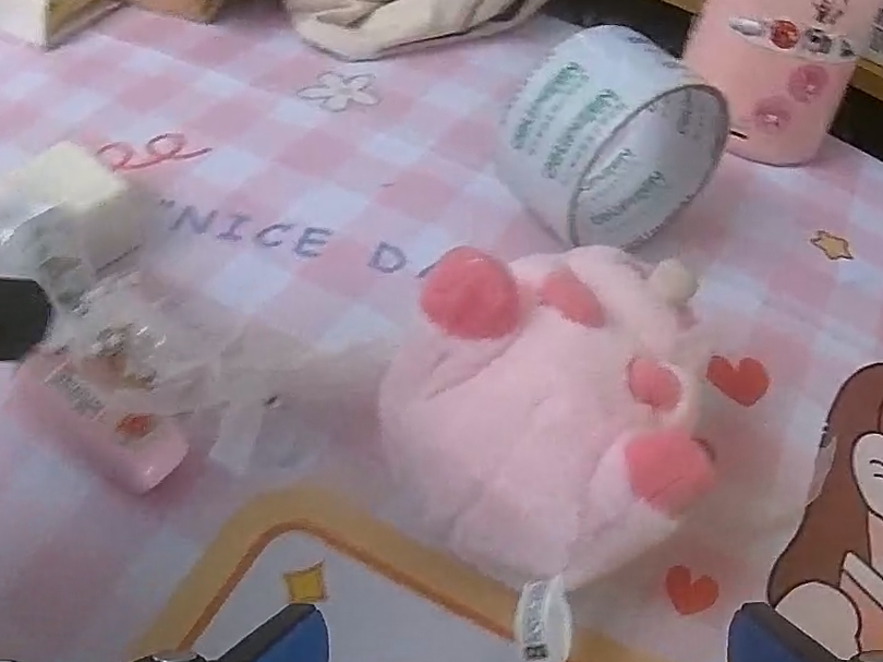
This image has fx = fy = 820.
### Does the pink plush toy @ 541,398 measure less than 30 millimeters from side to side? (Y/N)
N.

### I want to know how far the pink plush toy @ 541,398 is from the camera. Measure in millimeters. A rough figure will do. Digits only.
185

